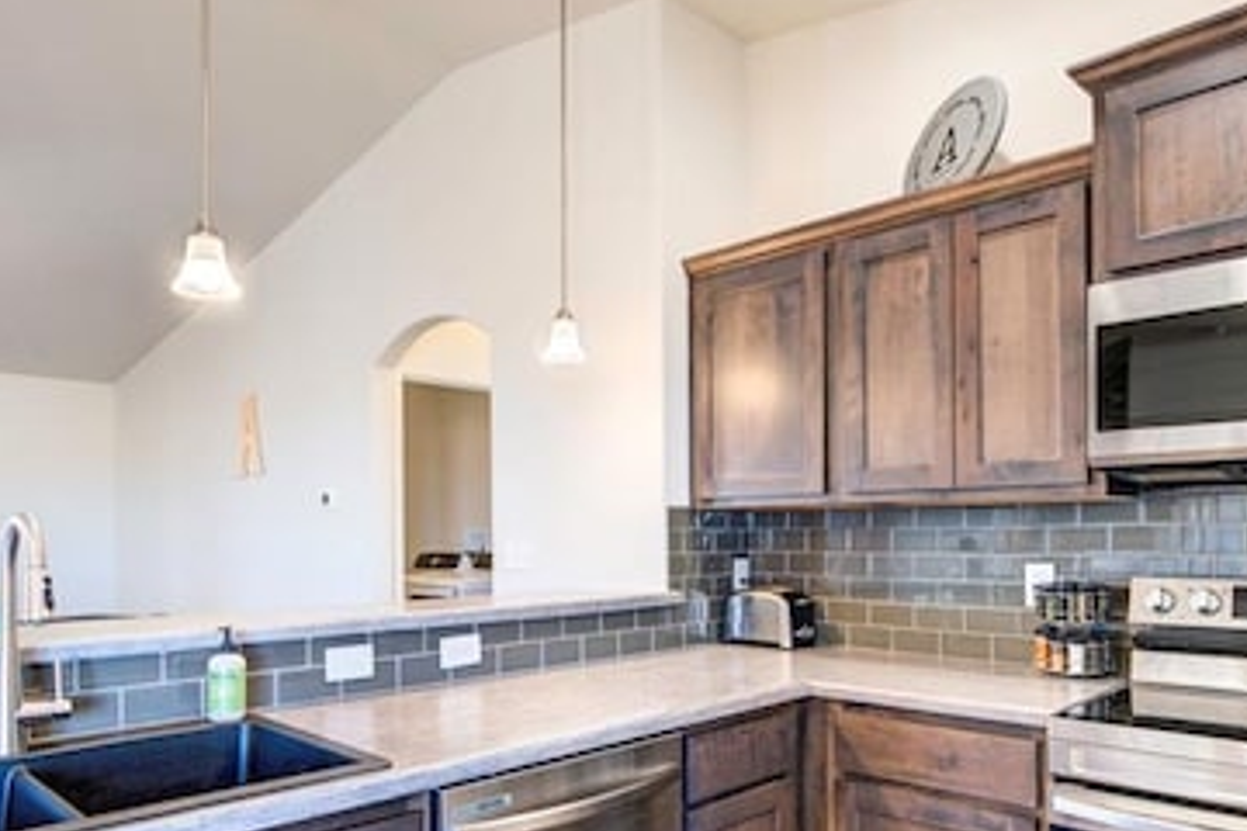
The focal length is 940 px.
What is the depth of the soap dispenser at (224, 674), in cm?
189.3
